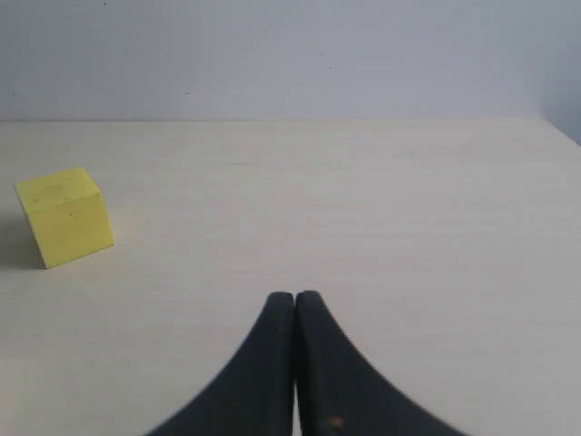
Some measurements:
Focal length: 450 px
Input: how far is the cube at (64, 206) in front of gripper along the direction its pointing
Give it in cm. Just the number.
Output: 25.8
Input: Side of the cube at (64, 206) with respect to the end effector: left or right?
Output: left
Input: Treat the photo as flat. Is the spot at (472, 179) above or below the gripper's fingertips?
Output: above
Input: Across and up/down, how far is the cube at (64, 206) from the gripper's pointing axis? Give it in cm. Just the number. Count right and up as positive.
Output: -19.0, -6.4
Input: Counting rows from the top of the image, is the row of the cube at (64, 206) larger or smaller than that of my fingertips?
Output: smaller
